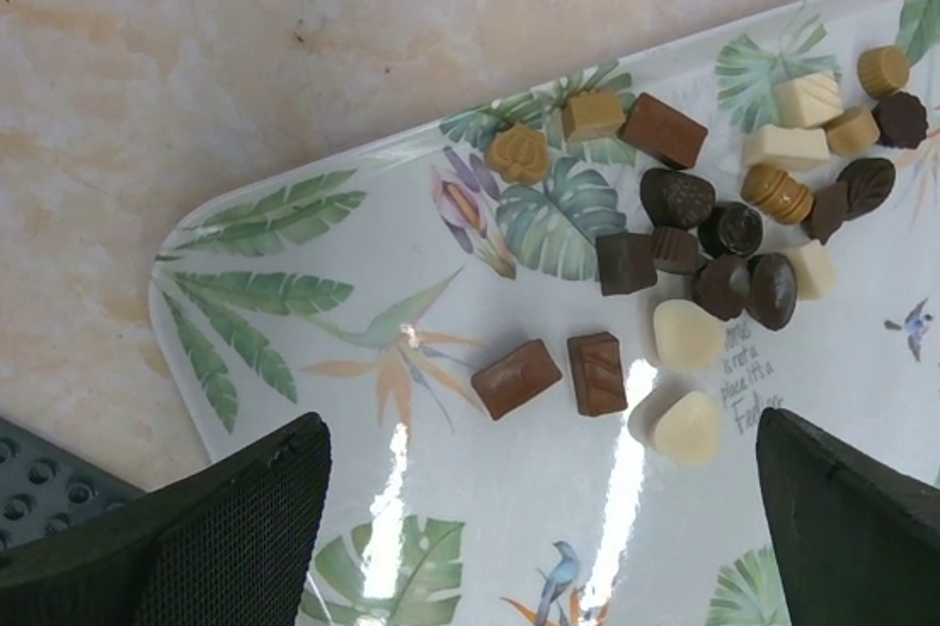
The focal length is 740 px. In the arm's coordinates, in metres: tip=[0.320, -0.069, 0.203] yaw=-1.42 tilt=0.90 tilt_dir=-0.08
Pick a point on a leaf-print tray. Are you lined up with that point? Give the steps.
Leaf-print tray: pixel (544, 601)
Going straight down, the gripper lands at: (427, 375)
Offset right in the picture ≈ 0.055 m
Offset up in the picture ≈ -0.106 m
Picture right, in the arm's axes = (cos(yaw), sin(yaw)) = (cos(-1.42), sin(-1.42)) = (0.150, -0.989)
Picture up, in the arm's axes = (-sin(yaw), cos(yaw)) = (0.989, 0.150)
Move = offset right × picture right + offset up × picture up = 0.055 × (0.150, -0.989) + (-0.106) × (0.989, 0.150) = (-0.097, -0.070) m
New position = tip + move = (0.320, -0.069) + (-0.097, -0.070) = (0.223, -0.139) m
Distance to move = √((-0.097)² + (-0.070)²) = 0.120 m
Lined up (within 0.02 m)? 0.120 ≥ 0.02, so no
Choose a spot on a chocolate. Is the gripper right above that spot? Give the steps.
Chocolate: pixel (508, 383)
Going straight down, the gripper lands at: (427, 375)
Offset right in the picture ≈ 0.031 m
Offset up in the picture ≈ -0.003 m
Picture right, in the arm's axes = (cos(yaw), sin(yaw)) = (cos(-1.42), sin(-1.42)) = (0.150, -0.989)
Picture up, in the arm's axes = (-sin(yaw), cos(yaw)) = (0.989, 0.150)
Move = offset right × picture right + offset up × picture up = 0.031 × (0.150, -0.989) + (-0.003) × (0.989, 0.150) = (0.002, -0.031) m
New position = tip + move = (0.320, -0.069) + (0.002, -0.031) = (0.322, -0.100) m
Distance to move = √(0.002² + (-0.031)²) = 0.031 m
Lined up (within 0.02 m)? 0.031 ≥ 0.02, so no
